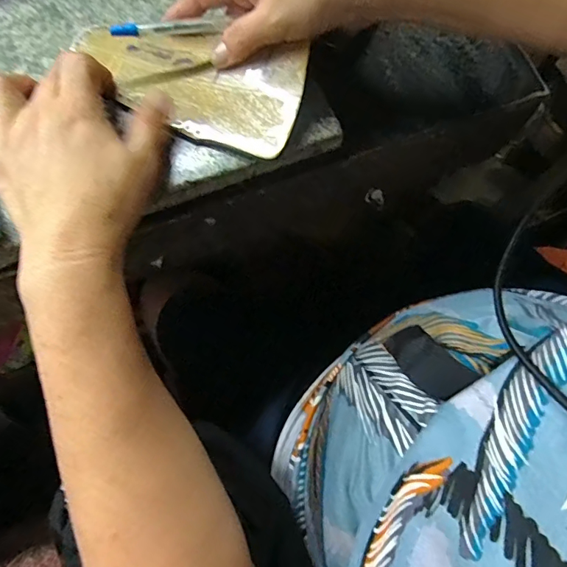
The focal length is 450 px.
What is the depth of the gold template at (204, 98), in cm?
30.8
